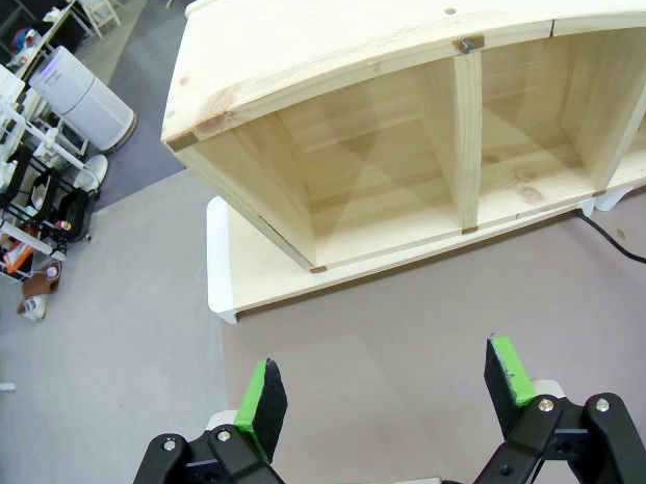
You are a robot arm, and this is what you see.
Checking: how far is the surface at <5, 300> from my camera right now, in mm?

approximately 1927 mm

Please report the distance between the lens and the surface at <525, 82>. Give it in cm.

approximately 43.3 cm

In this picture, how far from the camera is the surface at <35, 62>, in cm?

approximately 220.3 cm

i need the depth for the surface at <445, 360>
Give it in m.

approximately 0.428 m

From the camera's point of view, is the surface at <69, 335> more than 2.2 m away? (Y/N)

N

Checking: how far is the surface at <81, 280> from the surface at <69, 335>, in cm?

approximately 29.8 cm

